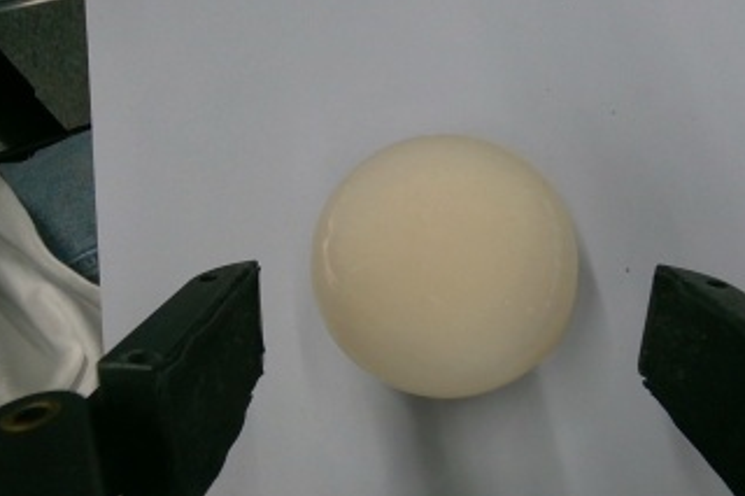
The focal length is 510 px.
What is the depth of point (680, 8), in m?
0.167
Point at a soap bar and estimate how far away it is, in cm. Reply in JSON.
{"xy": [445, 261], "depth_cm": 11.4}
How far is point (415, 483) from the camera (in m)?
0.137
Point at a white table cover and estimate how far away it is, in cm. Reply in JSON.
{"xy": [664, 112], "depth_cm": 15.8}
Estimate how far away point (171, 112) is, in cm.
17.4
